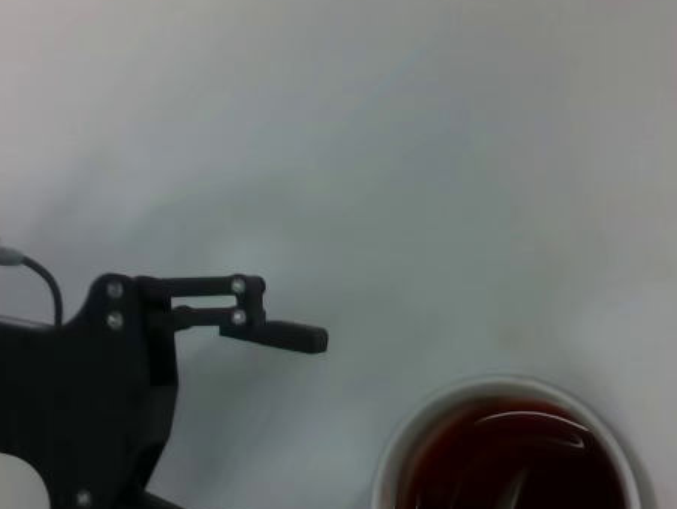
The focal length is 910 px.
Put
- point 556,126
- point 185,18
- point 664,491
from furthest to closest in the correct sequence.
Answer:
point 185,18 > point 556,126 > point 664,491

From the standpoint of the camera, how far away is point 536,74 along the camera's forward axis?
395 mm

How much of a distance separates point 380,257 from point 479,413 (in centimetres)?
9.1

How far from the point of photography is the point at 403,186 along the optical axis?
396 mm

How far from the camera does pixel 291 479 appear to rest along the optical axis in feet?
1.204

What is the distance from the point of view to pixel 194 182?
42.6 centimetres

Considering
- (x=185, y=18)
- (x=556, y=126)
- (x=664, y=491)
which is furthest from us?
(x=185, y=18)

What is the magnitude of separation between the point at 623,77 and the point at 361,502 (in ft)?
0.676

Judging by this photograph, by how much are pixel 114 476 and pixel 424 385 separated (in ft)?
0.430

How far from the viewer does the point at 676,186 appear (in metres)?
0.362

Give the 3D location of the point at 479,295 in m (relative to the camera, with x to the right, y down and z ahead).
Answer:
(0.058, 0.017, 0.370)

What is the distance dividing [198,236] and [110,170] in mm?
61

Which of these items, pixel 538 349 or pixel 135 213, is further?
pixel 135 213

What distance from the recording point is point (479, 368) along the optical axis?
0.360m

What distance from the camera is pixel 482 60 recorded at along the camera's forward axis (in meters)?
0.405

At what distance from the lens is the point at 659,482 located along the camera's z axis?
0.329 metres

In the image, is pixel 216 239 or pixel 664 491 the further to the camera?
pixel 216 239

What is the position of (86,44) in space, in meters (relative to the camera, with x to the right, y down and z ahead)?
(-0.127, -0.106, 0.470)

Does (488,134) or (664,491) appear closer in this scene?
(664,491)

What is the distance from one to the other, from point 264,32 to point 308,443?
199mm

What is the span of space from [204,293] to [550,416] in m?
0.129

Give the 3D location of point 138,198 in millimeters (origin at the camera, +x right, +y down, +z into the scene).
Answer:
(-94, -26, 432)

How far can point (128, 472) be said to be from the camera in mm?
289
